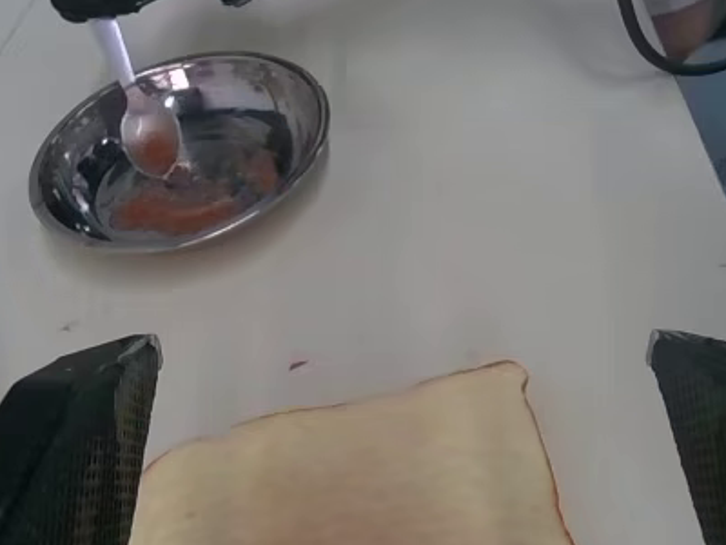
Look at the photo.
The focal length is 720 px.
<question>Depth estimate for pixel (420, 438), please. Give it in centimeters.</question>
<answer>About 22.6 centimeters.</answer>
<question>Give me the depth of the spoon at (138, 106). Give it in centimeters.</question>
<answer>About 33.9 centimeters.</answer>
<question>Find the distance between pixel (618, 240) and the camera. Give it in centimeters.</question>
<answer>About 27.6 centimeters.</answer>
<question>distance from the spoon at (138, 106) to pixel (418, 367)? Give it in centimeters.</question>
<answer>About 19.0 centimeters.</answer>
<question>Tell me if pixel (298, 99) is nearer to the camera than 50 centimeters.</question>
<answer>Yes.</answer>
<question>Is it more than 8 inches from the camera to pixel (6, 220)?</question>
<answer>Yes.</answer>
